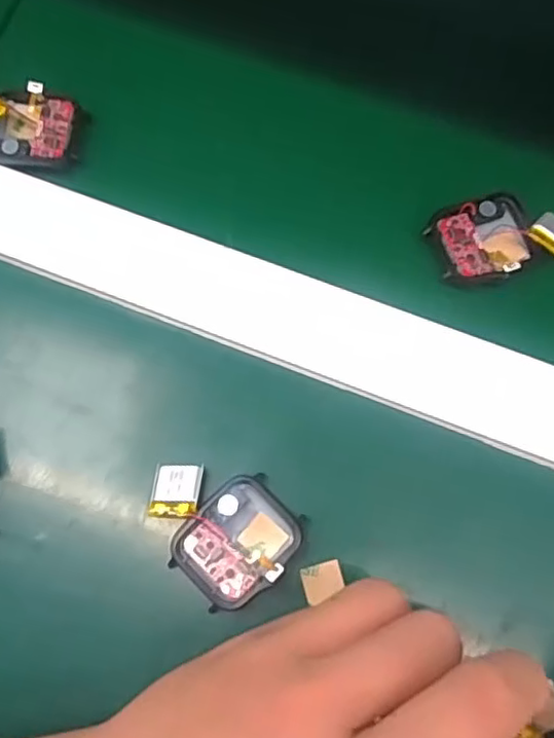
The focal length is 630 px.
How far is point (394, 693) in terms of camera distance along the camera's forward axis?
0.559ft

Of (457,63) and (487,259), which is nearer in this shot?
(487,259)

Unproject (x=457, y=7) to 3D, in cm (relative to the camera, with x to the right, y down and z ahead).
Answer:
(29.9, -59.9, 107.4)

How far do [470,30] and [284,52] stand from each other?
32.2 centimetres

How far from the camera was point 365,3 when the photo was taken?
43.97 inches

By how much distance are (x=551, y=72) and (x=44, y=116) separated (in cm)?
102.0

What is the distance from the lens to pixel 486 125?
3.794 feet

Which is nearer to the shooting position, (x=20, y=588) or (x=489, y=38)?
(x=20, y=588)

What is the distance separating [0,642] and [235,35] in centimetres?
116.0

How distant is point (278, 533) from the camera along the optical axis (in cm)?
24.2

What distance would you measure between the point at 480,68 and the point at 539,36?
0.10 metres

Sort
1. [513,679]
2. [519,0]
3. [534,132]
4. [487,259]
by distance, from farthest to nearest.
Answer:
[534,132] → [519,0] → [487,259] → [513,679]

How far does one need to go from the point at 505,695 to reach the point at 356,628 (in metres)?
0.04

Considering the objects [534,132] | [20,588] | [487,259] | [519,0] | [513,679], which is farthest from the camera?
[534,132]

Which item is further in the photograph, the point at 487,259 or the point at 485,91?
the point at 485,91

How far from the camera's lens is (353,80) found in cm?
118.2

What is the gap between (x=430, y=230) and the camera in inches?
10.97

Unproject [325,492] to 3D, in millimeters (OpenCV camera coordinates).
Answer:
(57, 148, 750)

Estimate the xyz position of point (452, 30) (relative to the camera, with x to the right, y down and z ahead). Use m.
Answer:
(0.297, -0.574, 1.097)

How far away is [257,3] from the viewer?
112.0 centimetres

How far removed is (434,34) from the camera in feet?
3.63

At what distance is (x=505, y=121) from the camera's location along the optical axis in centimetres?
113.8

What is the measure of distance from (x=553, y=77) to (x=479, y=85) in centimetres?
11.8
